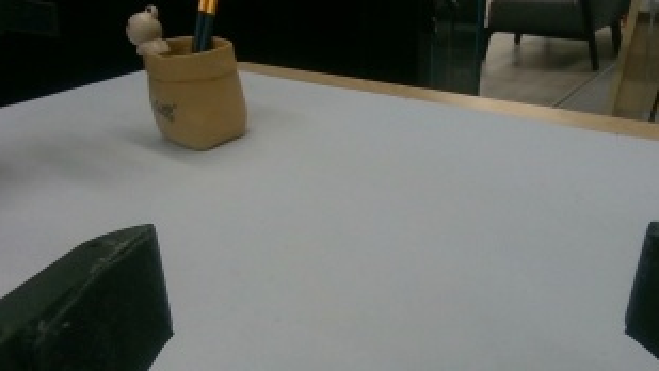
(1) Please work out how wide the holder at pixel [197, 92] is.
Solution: 7.6 cm
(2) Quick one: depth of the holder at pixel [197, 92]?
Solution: 36.6 cm
